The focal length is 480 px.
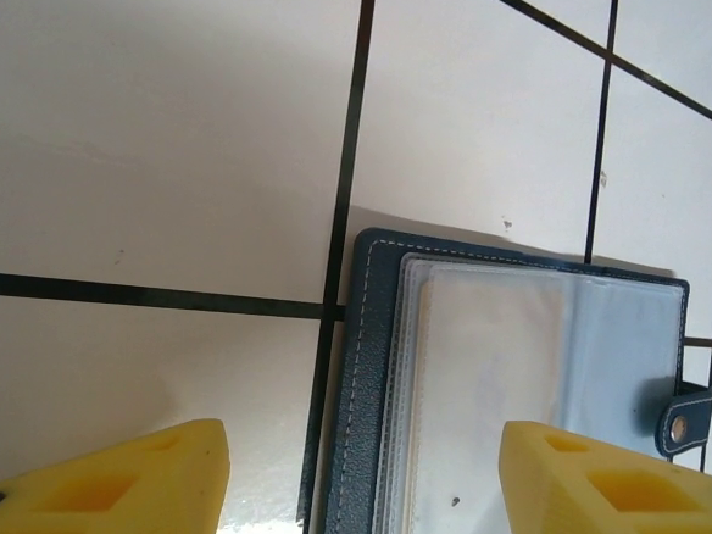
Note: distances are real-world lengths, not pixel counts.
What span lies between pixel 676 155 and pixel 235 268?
0.617 feet

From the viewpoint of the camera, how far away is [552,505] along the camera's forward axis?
0.070m

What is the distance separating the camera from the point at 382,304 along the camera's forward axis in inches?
4.65

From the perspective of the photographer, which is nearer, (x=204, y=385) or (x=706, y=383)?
(x=204, y=385)

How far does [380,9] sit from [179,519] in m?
0.121

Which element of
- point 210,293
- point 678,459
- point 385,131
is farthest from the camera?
point 678,459

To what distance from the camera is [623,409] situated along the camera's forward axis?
0.170 m

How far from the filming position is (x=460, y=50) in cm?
13.8

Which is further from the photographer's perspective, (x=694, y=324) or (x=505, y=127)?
(x=694, y=324)

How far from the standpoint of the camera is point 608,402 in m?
0.165

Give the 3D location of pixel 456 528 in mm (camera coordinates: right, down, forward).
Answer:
(27, 71, 129)

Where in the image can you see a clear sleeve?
(506, 387)

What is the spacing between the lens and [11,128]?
0.086 meters

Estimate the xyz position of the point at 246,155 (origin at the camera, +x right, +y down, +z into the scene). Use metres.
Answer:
(-0.024, -0.025, 0.108)

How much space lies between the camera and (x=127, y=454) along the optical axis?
0.075 metres

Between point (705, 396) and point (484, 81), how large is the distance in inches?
5.84

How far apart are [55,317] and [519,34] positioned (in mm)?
148

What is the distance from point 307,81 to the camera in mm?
114
